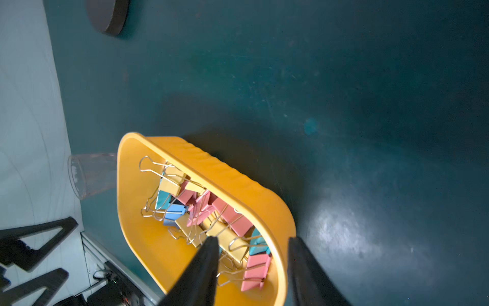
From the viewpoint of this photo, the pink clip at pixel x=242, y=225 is 0.193 m away.
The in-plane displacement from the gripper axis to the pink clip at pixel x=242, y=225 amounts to 0.010 m left and 0.070 m down.
